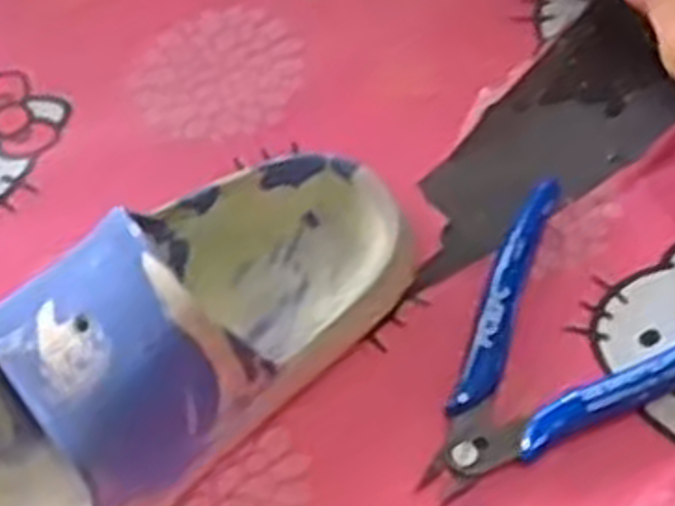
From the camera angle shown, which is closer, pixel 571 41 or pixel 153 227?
pixel 153 227

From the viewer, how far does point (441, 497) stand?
40.2cm

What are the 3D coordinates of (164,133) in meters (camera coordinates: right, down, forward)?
(-0.065, -0.045, 0.480)

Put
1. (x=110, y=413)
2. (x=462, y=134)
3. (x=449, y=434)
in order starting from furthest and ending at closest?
(x=462, y=134) → (x=449, y=434) → (x=110, y=413)

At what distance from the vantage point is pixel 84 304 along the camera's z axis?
15.12 inches

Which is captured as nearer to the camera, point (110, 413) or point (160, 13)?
point (110, 413)

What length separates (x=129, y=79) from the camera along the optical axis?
1.620ft

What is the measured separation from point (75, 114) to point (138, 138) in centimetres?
2.8

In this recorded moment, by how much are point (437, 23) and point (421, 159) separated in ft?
0.218

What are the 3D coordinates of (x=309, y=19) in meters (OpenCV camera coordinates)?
(-0.011, -0.092, 0.507)

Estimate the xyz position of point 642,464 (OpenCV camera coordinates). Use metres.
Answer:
(0.099, 0.069, 0.407)

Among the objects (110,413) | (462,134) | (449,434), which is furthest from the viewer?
(462,134)

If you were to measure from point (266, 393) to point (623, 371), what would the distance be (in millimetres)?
117

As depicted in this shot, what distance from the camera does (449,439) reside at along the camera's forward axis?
16.15 inches

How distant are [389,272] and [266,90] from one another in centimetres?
10.2

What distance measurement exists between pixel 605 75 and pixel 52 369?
24.0 cm

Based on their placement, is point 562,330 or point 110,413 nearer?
point 110,413

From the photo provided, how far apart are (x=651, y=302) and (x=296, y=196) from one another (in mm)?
129

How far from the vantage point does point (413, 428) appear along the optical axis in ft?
1.358

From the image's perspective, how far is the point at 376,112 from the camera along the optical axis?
18.85 inches

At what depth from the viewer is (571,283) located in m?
0.444

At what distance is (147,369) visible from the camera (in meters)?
0.376

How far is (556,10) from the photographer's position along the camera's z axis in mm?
509
